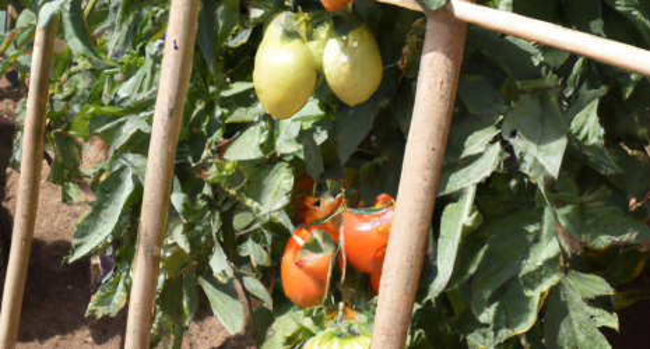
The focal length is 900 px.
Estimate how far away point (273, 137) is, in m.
0.797
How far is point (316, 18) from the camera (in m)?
0.707
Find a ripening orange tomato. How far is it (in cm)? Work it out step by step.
Pixel: (304, 271)
Edges: (299, 228), (308, 306)
Apparent size = sqrt((308 - 299)**2 + (306 - 228)**2) = 79 px
Real size ~ 6.6 cm
Distance = focal length * real size / apparent size = 900 * 6.6 / 79 = 75.2 cm
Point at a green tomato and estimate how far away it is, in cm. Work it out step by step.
Pixel: (283, 74)
Edges: (273, 25), (285, 117)
Apparent size = sqrt((285 - 273)**2 + (117 - 25)**2) = 93 px
Real size ~ 7.0 cm
Distance = focal length * real size / apparent size = 900 * 7.0 / 93 = 67.7 cm
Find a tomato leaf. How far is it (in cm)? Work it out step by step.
Pixel: (452, 238)
Edges: (432, 298), (471, 186)
Apparent size = sqrt((471 - 432)**2 + (298 - 186)**2) = 119 px
Real size ~ 9.0 cm
Distance = focal length * real size / apparent size = 900 * 9.0 / 119 = 68.1 cm
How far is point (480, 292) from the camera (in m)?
0.689
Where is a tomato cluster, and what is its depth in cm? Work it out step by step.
Pixel: (313, 59)
Edges: (253, 71), (378, 52)
Apparent size = sqrt((378 - 253)**2 + (71 - 52)**2) = 126 px
Real size ~ 9.5 cm
Distance = focal length * real size / apparent size = 900 * 9.5 / 126 = 67.9 cm
